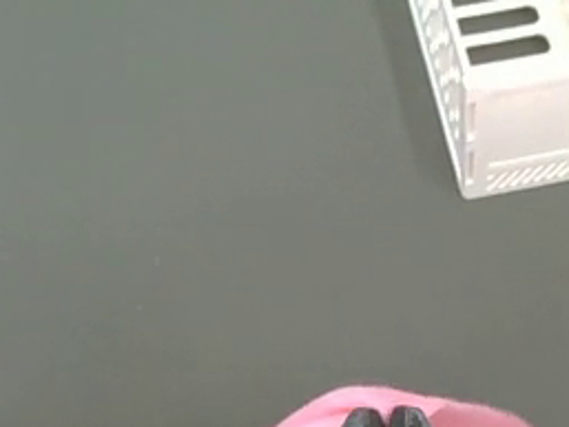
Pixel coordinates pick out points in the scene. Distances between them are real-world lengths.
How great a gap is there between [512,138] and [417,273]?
0.08m

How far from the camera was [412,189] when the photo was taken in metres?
0.46

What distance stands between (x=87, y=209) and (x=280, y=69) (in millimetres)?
135

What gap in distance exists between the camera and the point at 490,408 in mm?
385

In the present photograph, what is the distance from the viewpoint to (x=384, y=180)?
465 mm

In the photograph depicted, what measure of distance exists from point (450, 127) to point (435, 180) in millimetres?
29

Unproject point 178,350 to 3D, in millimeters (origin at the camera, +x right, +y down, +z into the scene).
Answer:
(-51, 67, 429)

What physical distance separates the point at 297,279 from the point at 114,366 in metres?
0.10

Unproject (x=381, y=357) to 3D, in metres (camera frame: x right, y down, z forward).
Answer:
(0.047, 0.069, 0.408)

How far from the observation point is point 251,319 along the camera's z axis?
431 millimetres

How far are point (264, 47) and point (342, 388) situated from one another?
224 millimetres

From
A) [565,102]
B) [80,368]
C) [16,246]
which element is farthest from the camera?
[16,246]

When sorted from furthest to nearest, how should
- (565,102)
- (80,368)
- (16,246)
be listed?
(16,246) > (80,368) > (565,102)

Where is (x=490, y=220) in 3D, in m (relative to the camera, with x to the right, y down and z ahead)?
(0.106, 0.003, 0.441)

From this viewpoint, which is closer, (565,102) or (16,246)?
(565,102)

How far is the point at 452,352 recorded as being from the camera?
403 millimetres

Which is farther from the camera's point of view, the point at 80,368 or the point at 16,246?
the point at 16,246

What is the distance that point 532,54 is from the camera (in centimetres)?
49.5

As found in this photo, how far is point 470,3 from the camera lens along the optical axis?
20.56 inches

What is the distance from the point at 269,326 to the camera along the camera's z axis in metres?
0.43

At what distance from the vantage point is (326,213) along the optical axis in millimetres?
459

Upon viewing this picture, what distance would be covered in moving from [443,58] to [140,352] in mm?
210
